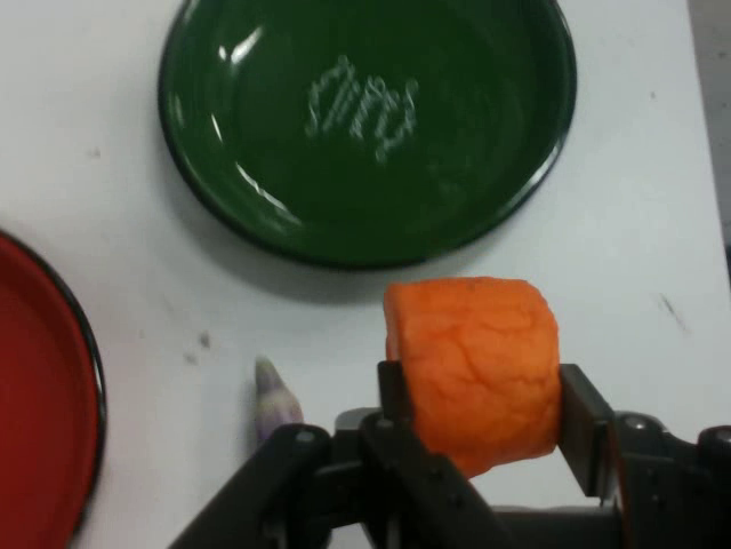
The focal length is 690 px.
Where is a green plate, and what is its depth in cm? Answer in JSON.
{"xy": [366, 113], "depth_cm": 39.7}
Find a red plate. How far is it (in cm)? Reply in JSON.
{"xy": [40, 388], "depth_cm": 35.7}
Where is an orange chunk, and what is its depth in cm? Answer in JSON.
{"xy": [475, 368], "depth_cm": 16.4}
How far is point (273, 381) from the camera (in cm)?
33.4
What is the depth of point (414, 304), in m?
0.184
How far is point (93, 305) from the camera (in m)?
0.375
